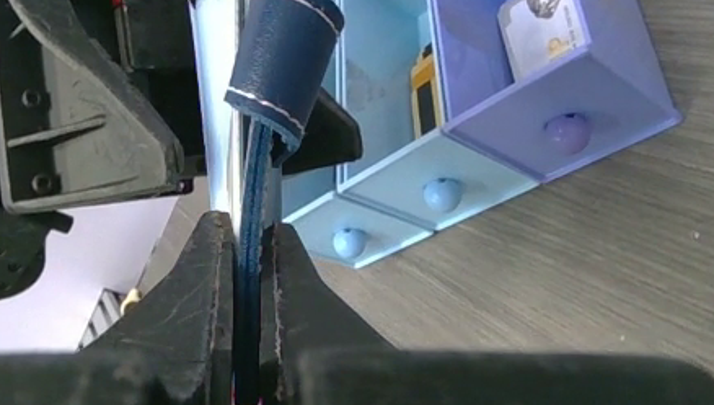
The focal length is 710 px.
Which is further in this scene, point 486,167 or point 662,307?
point 486,167

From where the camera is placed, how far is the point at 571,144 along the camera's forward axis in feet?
1.084

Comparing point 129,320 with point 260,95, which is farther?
point 260,95

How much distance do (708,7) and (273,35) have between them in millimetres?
291

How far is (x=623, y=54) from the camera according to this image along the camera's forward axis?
31.2 cm

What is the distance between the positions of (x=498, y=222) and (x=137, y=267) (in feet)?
1.803

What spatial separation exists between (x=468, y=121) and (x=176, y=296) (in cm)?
24.5

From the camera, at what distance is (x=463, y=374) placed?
0.035 meters

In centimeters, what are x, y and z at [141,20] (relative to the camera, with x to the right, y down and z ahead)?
(-8.3, -7.0, 25.9)

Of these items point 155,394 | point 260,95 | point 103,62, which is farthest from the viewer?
point 103,62

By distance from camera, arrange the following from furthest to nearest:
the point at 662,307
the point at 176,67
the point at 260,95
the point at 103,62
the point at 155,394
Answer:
the point at 662,307, the point at 176,67, the point at 103,62, the point at 260,95, the point at 155,394

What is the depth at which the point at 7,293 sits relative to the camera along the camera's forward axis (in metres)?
0.347

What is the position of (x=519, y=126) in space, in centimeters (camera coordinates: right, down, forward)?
(7.2, -3.5, 33.0)

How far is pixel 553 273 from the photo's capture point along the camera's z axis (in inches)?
14.14

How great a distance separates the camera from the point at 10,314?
2.531 ft

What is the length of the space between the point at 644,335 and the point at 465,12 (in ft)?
0.605

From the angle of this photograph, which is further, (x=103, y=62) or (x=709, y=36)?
(x=709, y=36)

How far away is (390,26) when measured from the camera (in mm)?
467

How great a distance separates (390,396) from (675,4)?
36.6cm

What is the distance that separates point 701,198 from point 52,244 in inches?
26.34

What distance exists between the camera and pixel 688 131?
329 mm

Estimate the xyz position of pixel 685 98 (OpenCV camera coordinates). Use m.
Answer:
(0.146, -0.047, 0.334)

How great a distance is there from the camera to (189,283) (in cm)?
10.2
